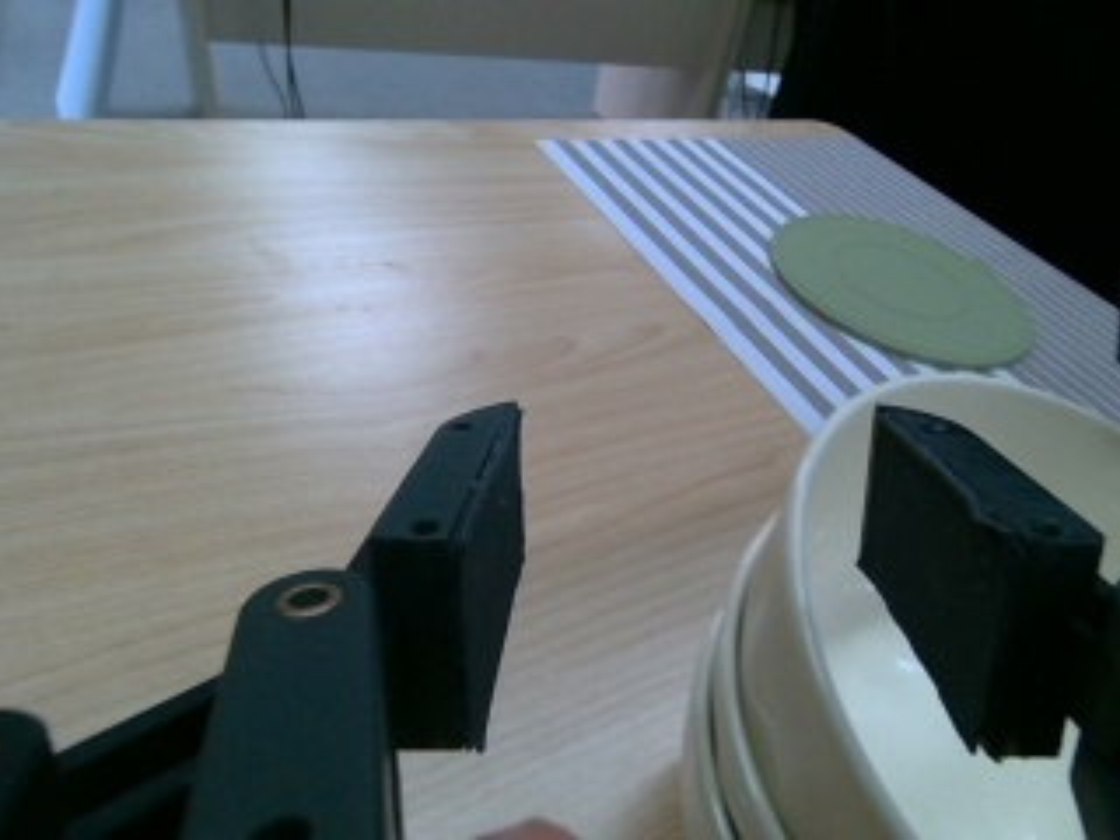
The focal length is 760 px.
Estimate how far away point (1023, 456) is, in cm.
16.7
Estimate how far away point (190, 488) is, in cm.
24.5
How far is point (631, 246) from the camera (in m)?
0.43
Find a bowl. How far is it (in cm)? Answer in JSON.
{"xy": [848, 796], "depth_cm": 8.6}
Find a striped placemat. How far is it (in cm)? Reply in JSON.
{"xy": [698, 197], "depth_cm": 49.1}
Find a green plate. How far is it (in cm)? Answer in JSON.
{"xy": [904, 292], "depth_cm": 44.3}
